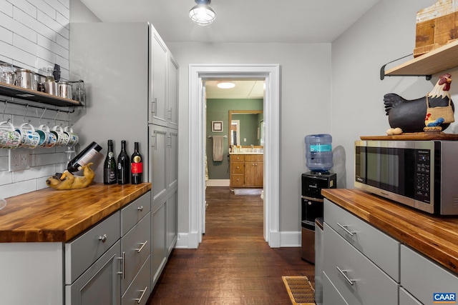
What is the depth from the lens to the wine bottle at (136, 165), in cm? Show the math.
Edges: (136, 141), (136, 184)
Physical size across the view ≈ 31.3 cm
Size in the image = 184 - 141 = 43 px
Focal length ≈ 230 px
Depth = focal length × physical size / size in the image = 230 × 31.3 / 43 = 167.4 cm
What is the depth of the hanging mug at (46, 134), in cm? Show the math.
Edges: (45, 124), (45, 147)
Physical size across the view ≈ 14.5 cm
Size in the image = 147 - 124 = 23 px
Depth = focal length × physical size / size in the image = 230 × 14.5 / 23 = 145.0 cm
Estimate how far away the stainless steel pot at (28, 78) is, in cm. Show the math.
Edges: (15, 79), (37, 79)
Physical size across the view ≈ 11.9 cm
Size in the image = 37 - 15 = 22 px
Depth = focal length × physical size / size in the image = 230 × 11.9 / 22 = 124.4 cm
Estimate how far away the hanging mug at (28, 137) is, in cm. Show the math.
Edges: (28, 122), (28, 148)
Physical size across the view ≈ 14.7 cm
Size in the image = 148 - 122 = 26 px
Depth = focal length × physical size / size in the image = 230 × 14.7 / 26 = 130.0 cm
